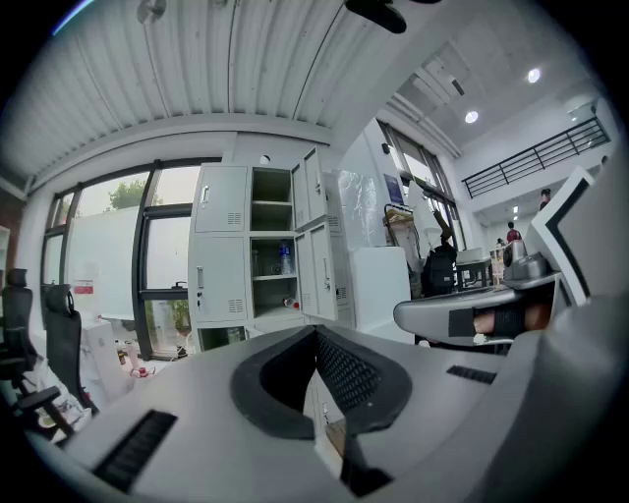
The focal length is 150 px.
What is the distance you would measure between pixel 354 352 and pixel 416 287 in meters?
1.581

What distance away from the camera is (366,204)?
1.138m

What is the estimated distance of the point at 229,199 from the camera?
731mm

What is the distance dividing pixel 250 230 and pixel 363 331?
87.7 cm

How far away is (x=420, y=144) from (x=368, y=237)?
5515mm

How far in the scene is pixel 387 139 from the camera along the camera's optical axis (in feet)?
9.678

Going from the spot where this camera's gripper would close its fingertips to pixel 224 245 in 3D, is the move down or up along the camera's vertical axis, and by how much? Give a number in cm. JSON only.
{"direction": "up", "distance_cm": 9.7}

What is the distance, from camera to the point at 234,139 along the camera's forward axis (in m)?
1.243

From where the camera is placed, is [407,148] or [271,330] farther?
[407,148]

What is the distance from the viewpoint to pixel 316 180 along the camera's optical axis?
70.0cm

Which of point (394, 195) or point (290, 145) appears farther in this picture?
point (394, 195)

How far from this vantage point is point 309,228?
29.58 inches

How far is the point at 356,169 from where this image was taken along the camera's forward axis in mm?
1735

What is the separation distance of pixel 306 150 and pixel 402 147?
337.4 centimetres

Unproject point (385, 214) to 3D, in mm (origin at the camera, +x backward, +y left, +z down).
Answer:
(-1467, -771, -416)

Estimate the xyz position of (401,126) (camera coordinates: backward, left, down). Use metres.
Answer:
(-3.174, -2.577, -3.741)

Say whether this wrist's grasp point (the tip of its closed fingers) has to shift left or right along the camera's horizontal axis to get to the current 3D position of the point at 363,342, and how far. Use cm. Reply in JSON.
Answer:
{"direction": "right", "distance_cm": 2.1}

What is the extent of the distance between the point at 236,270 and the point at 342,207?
2.522 feet

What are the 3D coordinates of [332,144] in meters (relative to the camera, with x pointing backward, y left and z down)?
(-1.631, -0.244, -1.382)

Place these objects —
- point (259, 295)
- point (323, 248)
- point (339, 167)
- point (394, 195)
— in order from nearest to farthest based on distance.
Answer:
point (323, 248) < point (259, 295) < point (339, 167) < point (394, 195)

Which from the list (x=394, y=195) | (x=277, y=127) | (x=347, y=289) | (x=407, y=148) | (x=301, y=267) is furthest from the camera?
(x=407, y=148)

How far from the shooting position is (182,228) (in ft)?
3.914

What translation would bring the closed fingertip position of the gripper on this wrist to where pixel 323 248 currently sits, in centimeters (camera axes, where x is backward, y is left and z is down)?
(-54.0, -3.8, -7.8)

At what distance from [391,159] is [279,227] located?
2.345m

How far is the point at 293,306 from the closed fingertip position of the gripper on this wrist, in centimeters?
78.0

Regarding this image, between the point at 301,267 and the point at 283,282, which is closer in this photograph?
the point at 301,267

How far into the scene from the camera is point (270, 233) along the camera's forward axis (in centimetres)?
78.1
